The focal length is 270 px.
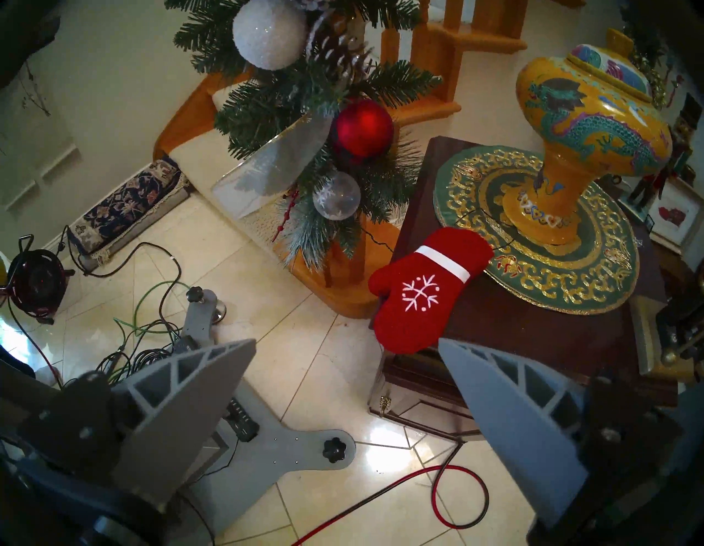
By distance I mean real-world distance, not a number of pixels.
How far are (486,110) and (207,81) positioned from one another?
1450 millimetres

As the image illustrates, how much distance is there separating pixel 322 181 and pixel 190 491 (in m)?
0.858

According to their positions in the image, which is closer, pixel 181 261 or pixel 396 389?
pixel 396 389

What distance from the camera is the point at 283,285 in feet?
3.453

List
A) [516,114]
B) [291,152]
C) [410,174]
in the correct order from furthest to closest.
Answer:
[516,114] → [410,174] → [291,152]

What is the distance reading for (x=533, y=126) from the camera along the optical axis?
7.64 inches

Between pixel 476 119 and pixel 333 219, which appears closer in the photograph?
pixel 333 219

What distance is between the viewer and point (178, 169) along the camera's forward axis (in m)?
1.313

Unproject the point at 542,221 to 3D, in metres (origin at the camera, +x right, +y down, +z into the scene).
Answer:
(0.205, -0.051, 0.258)

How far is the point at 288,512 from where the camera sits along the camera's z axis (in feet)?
2.093

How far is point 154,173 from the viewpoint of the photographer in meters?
1.271

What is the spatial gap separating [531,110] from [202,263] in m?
1.235

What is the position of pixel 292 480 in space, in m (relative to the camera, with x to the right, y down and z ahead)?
(-0.156, 0.599, 0.688)

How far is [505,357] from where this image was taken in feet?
0.262

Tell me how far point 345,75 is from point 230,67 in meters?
0.154

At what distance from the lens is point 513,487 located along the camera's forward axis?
63.7 cm

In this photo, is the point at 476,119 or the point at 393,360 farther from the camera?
the point at 476,119

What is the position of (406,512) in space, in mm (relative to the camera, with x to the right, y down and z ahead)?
(162, 665, 632)

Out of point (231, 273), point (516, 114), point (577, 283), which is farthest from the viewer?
point (231, 273)

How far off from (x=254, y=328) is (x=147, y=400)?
3.131 feet

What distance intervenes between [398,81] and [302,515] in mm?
988

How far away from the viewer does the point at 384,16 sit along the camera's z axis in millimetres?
245

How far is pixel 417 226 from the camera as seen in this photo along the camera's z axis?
28.3 cm
